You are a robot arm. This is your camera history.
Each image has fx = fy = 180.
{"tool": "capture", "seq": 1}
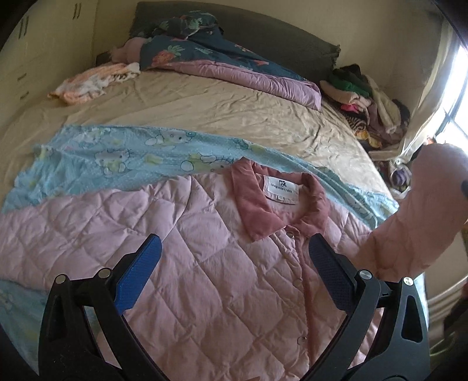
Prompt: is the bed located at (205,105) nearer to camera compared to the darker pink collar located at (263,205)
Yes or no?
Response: No.

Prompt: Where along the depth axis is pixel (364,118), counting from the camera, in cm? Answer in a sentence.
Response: That's 122.6 cm.

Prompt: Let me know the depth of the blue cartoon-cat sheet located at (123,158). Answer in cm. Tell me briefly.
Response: 34.5 cm from the camera.

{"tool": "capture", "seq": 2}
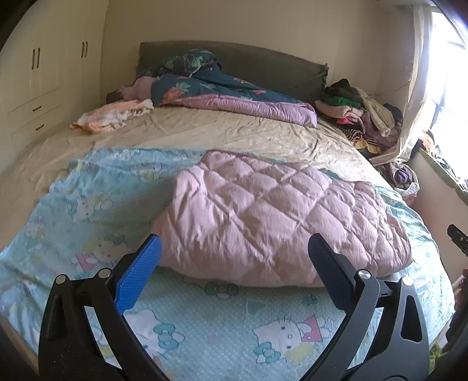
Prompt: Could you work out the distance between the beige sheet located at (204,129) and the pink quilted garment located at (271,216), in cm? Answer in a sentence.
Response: That's roughly 65.9 cm.

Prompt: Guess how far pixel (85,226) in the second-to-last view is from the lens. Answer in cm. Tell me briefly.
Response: Roughly 20.1 cm from the viewpoint.

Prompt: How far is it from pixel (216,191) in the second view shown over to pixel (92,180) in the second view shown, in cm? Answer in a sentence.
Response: That's roughly 36.9 cm.

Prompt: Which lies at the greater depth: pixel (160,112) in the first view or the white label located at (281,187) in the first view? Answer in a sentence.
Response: The farther one is pixel (160,112) in the first view.

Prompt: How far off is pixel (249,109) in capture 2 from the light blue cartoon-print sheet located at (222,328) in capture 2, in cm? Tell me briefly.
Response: About 116.1 cm, straight-line.

